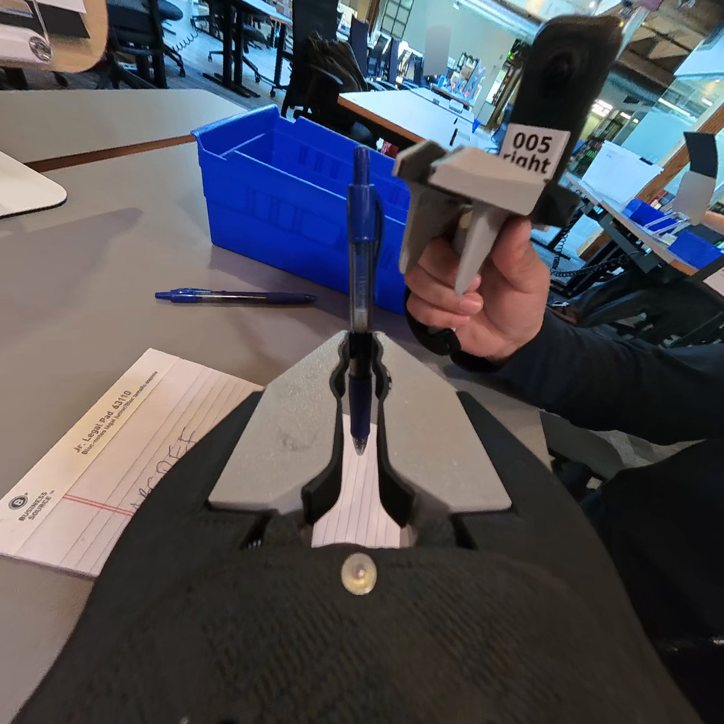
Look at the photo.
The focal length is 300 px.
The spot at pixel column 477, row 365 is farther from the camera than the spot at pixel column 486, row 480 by twenty-four centimetres.
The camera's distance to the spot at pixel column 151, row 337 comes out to twenty-three centimetres.
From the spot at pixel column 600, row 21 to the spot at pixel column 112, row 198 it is forty-two centimetres.
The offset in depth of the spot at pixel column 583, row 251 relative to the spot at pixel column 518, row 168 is three hundred sixty-seven centimetres.
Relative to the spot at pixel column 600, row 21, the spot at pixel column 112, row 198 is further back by seventeen centimetres.
